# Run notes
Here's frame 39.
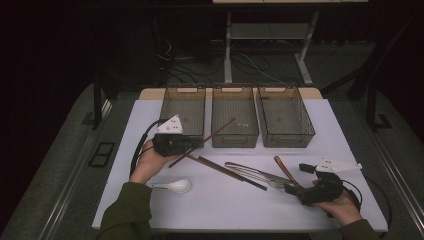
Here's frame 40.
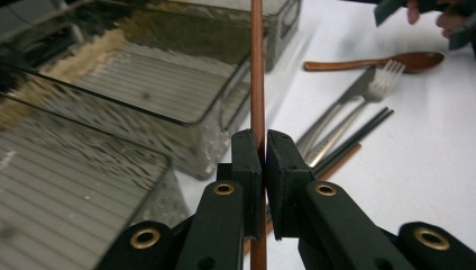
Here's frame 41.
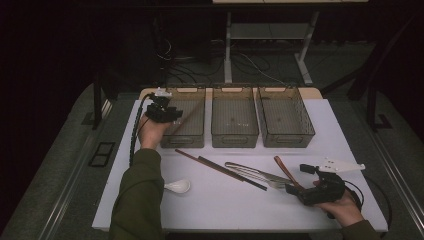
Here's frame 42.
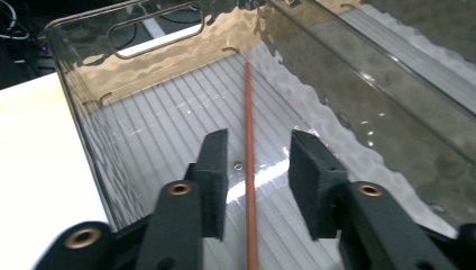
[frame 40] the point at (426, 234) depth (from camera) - 2.2 inches
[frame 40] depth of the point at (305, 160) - 9.1 inches
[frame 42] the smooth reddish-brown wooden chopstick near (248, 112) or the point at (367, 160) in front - The point at (367, 160)
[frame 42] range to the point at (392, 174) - 6.3 inches
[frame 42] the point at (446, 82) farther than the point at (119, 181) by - 4.4 inches
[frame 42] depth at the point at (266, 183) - 7.2 inches
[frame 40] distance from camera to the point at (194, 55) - 12.8 inches
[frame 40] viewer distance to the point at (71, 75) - 12.9 inches
